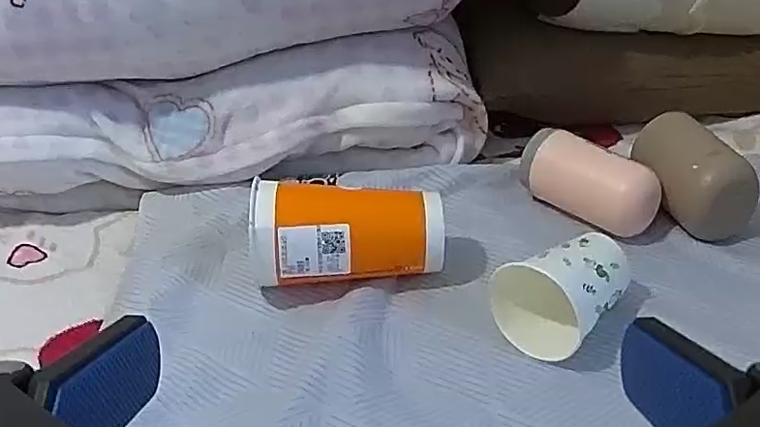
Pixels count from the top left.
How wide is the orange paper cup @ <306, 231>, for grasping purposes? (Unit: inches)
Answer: 2.5in
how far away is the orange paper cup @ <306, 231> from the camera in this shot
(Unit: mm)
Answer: 479mm
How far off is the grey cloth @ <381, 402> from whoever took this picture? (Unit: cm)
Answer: 41.0cm
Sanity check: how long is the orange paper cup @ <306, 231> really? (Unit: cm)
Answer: 13.1cm
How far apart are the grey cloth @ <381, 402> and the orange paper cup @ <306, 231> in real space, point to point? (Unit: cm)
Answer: 12.7cm
